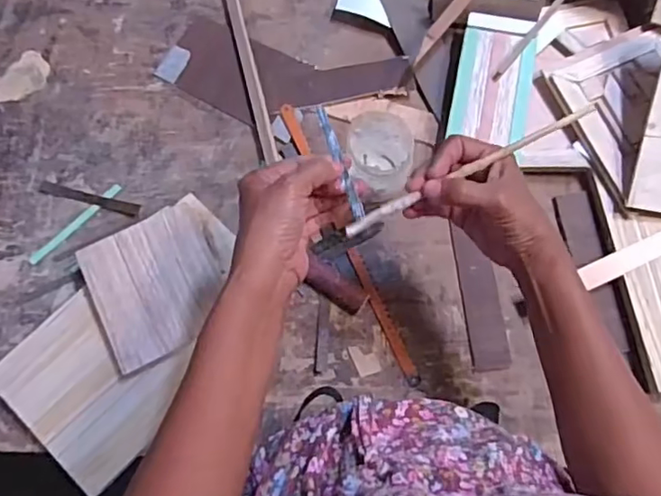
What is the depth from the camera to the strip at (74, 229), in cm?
56.0
